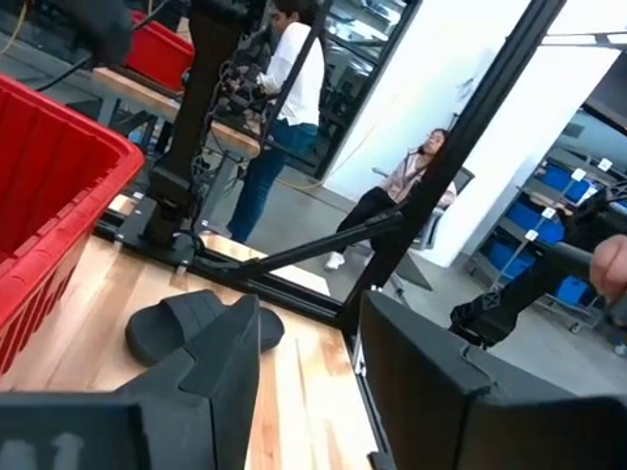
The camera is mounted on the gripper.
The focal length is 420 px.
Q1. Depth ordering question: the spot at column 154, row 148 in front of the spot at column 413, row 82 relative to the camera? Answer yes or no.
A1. Yes

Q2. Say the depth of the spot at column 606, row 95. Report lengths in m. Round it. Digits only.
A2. 5.1

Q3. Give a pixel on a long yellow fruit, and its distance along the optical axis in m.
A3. No long yellow fruit in view

